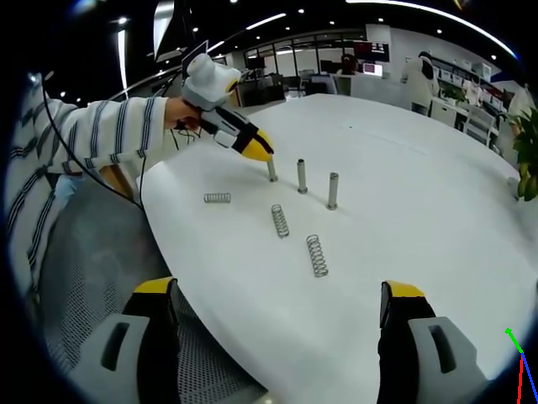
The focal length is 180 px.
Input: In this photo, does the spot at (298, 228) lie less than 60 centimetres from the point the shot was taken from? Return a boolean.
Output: True
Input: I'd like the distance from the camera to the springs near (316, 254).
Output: 20.4 centimetres
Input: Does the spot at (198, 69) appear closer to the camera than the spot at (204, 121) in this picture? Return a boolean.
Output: True
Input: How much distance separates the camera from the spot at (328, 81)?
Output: 365.6 centimetres
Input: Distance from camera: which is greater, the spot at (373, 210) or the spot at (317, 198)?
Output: The spot at (317, 198)
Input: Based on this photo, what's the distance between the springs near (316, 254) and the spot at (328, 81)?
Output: 495.5 centimetres
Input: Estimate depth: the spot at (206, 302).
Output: 17.9 centimetres
